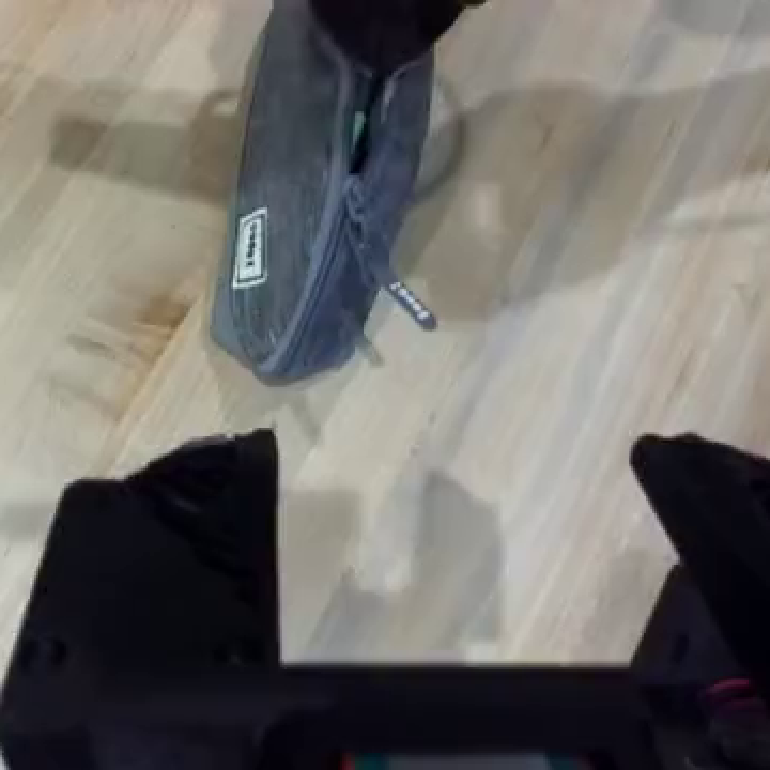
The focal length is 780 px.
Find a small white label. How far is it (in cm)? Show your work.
Position in the image: (253, 242)
Endpoints: (249, 214), (249, 287)
Size in pixels = 287 − 214 = 73 px
Real size ≈ 3.4 cm
Depth = focal length × real size ÷ size in pixels = 780 × 3.4 ÷ 73 = 36.3 cm
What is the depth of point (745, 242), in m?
0.451
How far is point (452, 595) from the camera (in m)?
0.396
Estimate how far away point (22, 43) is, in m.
0.425
